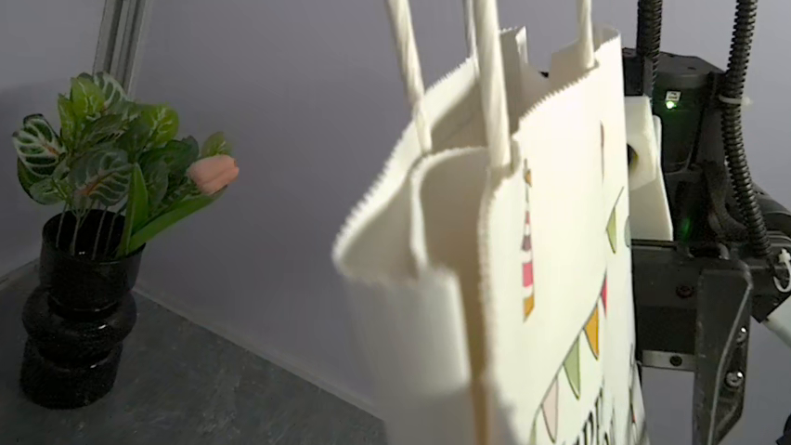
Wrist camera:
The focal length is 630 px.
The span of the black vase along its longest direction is 202 mm.
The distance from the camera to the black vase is 626 mm.
